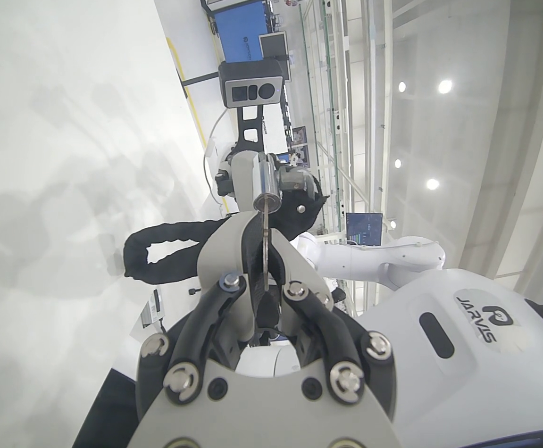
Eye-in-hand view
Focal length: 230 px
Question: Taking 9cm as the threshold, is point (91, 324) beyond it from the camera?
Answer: yep

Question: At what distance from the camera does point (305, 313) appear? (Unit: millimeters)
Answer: 79mm

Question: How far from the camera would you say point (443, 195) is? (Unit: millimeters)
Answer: 3884mm

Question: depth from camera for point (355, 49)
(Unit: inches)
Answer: 158.7in

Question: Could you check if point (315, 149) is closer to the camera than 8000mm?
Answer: yep

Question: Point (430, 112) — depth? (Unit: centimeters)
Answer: 366.3cm

